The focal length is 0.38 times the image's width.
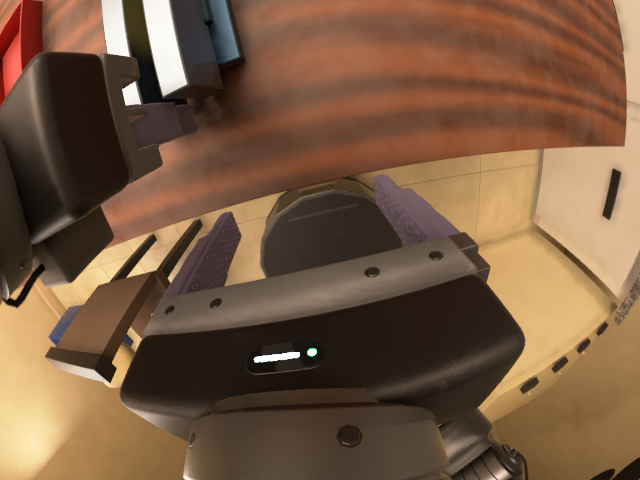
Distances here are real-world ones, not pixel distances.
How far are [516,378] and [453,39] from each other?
104.8cm

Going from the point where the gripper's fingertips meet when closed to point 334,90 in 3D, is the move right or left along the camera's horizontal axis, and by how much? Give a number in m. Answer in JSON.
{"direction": "right", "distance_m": 0.025}

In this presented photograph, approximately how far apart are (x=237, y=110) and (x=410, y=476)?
0.236 meters

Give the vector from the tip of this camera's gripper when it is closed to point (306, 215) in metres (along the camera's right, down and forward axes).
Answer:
(-0.035, -0.060, 0.658)

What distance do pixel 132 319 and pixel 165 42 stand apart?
0.722 m

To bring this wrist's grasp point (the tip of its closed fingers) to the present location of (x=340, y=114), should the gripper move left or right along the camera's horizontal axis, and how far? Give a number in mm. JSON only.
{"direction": "right", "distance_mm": 30}

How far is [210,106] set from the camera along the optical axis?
0.586ft

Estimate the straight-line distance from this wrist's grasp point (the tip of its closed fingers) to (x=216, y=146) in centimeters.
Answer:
10.4

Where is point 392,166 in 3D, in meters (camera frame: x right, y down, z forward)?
(0.070, -0.071, 0.220)

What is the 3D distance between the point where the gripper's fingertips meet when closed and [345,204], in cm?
66.3

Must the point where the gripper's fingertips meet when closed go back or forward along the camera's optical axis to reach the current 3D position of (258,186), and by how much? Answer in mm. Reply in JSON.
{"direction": "forward", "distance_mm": 38}

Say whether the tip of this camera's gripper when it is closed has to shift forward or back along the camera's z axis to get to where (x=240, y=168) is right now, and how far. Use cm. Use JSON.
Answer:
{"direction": "forward", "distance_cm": 2.8}

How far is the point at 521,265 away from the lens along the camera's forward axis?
1.052 meters

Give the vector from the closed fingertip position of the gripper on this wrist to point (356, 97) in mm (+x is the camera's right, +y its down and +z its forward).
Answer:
(44, -99, 2)

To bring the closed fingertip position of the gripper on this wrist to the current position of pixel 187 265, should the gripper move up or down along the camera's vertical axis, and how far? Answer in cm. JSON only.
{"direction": "down", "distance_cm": 4.0}

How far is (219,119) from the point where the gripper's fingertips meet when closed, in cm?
11.3

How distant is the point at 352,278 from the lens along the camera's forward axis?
0.069 meters

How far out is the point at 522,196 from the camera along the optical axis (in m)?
1.123

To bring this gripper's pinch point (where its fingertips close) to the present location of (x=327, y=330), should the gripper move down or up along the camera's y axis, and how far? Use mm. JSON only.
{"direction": "down", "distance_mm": 47}

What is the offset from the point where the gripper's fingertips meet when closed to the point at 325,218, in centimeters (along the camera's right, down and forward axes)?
(3.2, -5.0, 67.1)
